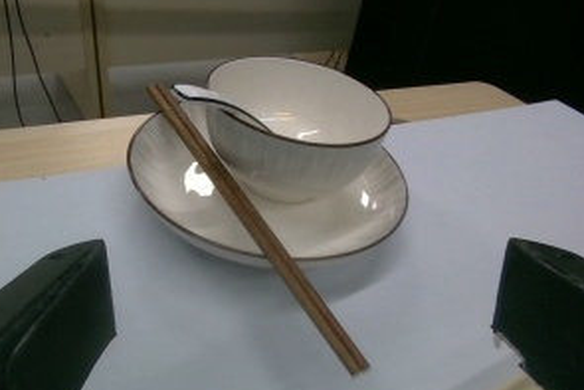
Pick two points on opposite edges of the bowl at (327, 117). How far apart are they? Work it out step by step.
True size ≈ 10.6 cm
Edges: (208, 129), (387, 129)
Size in the image = 387 − 208 = 179 px
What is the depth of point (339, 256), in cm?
22.3
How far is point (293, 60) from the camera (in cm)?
29.5
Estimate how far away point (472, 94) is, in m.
0.551
